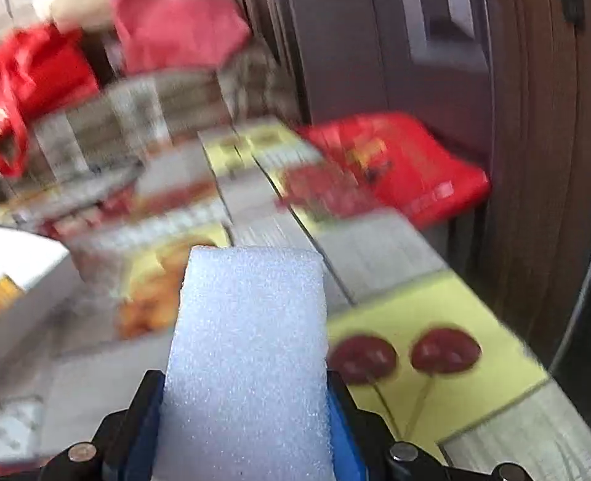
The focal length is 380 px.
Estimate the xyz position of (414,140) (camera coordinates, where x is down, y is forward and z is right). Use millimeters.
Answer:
(-167, 595, 200)

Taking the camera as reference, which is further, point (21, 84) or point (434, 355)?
point (21, 84)

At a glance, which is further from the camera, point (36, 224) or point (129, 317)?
point (36, 224)

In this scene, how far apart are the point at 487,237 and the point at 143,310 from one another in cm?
46.4

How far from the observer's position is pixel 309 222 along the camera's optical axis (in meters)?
0.293

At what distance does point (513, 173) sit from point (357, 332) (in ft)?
1.137

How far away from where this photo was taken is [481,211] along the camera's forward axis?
0.510 meters

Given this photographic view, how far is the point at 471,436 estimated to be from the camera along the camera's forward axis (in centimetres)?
13.1

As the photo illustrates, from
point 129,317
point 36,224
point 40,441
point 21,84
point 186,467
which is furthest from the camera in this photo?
point 21,84

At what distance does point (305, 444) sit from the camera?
95 mm

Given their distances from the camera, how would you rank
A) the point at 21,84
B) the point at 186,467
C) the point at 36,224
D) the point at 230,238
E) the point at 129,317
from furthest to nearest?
the point at 21,84, the point at 36,224, the point at 230,238, the point at 129,317, the point at 186,467

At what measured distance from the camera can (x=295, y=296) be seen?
0.126 m

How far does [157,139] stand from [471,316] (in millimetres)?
615

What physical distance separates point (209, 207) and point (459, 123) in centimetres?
39.7

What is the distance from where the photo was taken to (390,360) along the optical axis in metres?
0.175

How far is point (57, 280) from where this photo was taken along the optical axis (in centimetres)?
24.7

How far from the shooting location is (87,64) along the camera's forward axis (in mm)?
603

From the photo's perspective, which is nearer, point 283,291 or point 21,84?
point 283,291

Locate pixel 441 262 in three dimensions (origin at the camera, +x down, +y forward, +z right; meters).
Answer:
(0.012, 0.226, 0.092)

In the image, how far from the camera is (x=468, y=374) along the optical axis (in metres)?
0.157

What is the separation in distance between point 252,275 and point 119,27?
64.5 cm

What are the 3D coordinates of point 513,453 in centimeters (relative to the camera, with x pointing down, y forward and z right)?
(8.2, 11.8, 9.4)

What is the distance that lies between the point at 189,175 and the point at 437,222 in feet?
1.061
